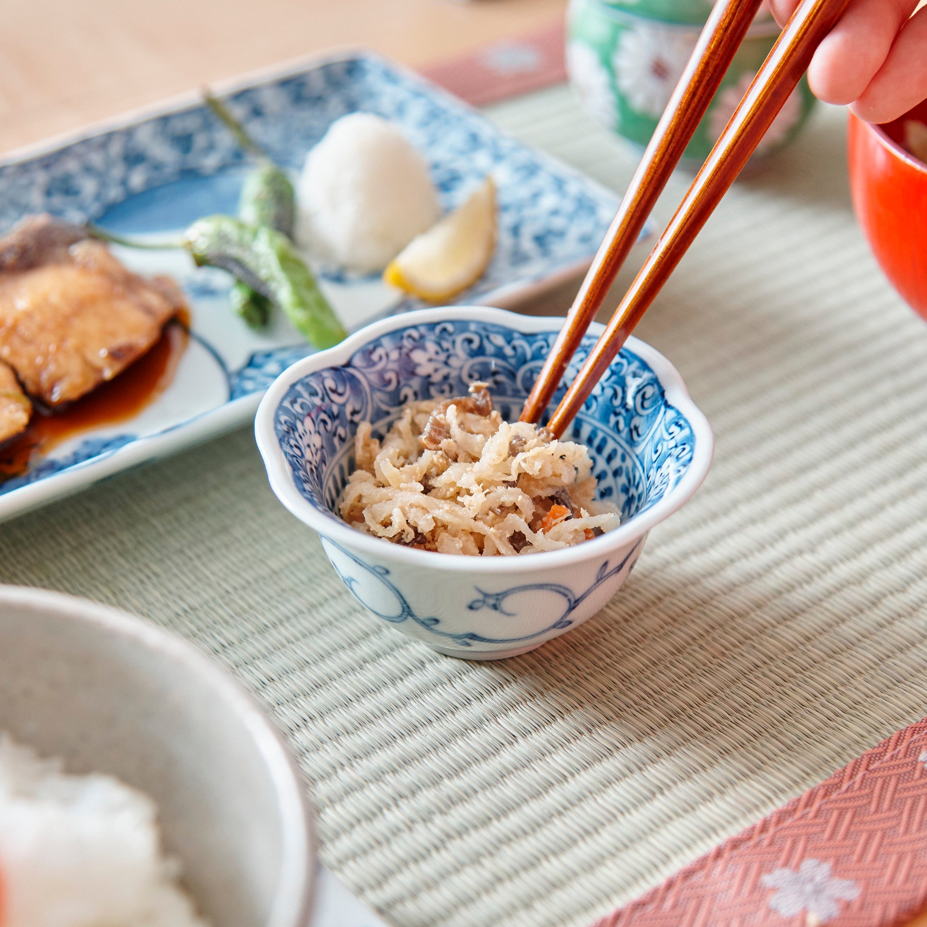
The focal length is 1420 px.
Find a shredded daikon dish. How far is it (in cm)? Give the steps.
Position in the image: (473, 483)
Endpoints: (354, 469), (615, 508)
Span in the image = sqrt((615 - 354)^2 + (508 - 469)^2) = 264 px
True span ≈ 5.5 cm
Distance = focal length * true span / span in the image = 1420 * 5.5 / 264 = 29.6 cm
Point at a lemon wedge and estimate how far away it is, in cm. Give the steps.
Position in the image: (448, 250)
Endpoints: (407, 292), (495, 204)
Span in the image = sqrt((495 - 407)^2 + (292 - 204)^2) = 124 px
True span ≈ 3.6 cm
Distance = focal length * true span / span in the image = 1420 * 3.6 / 124 = 41.2 cm
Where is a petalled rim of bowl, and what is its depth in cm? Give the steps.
Position in the image: (465, 561)
Endpoints: (257, 439), (710, 461)
Span in the image = sqrt((710 - 257)^2 + (461 - 439)^2) = 454 px
True span ≈ 8.8 cm
Distance = focal length * true span / span in the image = 1420 * 8.8 / 454 = 27.5 cm
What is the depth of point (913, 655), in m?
0.31
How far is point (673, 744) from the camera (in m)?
0.29
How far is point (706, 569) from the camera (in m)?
0.33
